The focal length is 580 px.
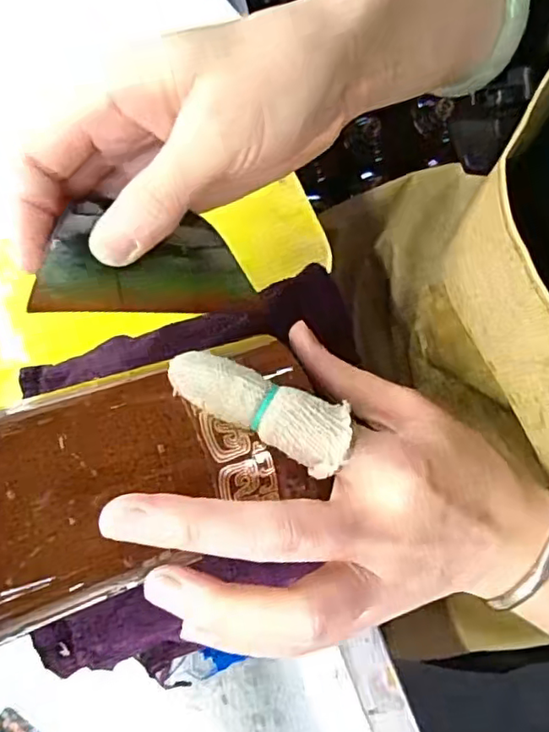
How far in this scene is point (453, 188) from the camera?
43.9cm

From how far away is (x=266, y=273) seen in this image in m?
0.334

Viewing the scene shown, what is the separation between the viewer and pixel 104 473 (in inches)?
7.58

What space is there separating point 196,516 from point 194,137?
121mm

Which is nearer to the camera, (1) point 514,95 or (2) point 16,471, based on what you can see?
(2) point 16,471

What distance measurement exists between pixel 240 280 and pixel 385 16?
4.43 inches

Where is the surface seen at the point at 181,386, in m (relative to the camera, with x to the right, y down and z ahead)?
(-0.033, 0.007, 0.203)

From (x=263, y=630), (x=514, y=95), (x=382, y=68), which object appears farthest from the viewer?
(x=514, y=95)

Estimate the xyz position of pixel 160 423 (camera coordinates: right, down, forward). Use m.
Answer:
(-0.040, 0.020, 0.203)

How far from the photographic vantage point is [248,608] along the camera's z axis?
176 mm

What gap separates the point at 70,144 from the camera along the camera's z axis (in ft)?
0.676

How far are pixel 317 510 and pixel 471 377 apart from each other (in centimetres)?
14.9

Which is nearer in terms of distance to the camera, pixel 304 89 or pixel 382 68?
pixel 304 89

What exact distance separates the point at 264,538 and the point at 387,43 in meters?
0.189

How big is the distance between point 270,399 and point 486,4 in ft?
0.661

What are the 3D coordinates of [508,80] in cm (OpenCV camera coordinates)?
(11.5, -14.0, 28.2)

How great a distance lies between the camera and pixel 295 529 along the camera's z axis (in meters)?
0.178

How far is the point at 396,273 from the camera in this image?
42.9cm

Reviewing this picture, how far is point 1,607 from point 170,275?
0.433ft

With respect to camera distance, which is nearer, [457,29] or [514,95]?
[457,29]

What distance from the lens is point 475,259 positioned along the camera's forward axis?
0.211 meters

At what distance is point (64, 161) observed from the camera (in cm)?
21.0

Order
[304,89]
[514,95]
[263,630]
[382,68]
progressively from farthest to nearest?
[514,95], [382,68], [304,89], [263,630]
